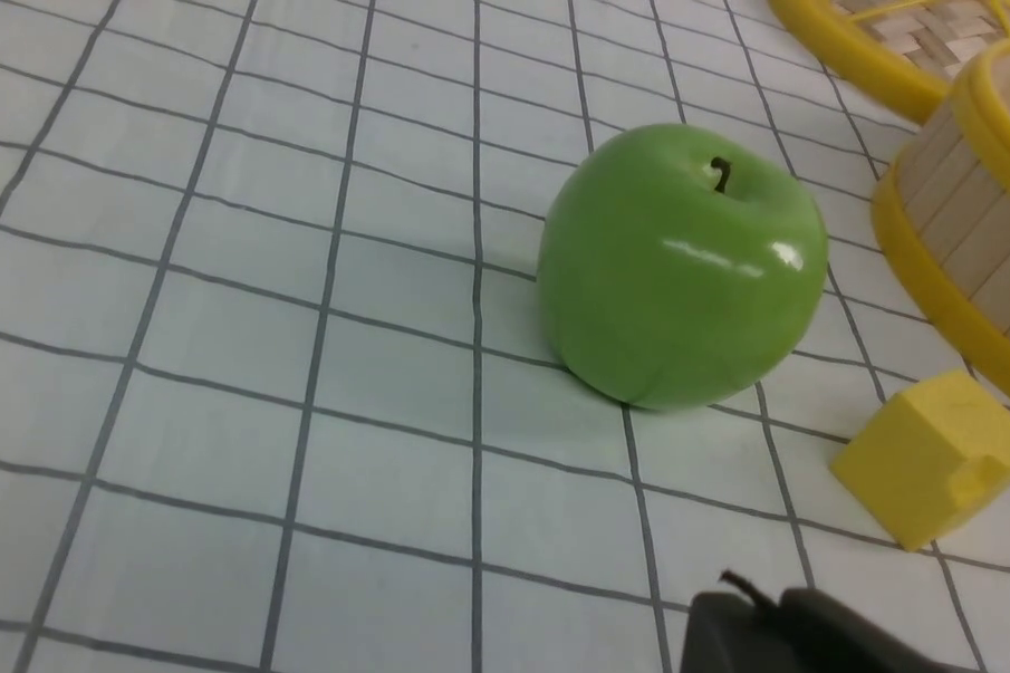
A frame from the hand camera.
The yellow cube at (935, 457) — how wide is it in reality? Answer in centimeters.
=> I'd say 4.8 centimeters.
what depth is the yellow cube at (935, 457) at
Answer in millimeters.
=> Approximately 286 millimeters.
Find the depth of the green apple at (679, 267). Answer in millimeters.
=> About 263 millimeters from the camera.
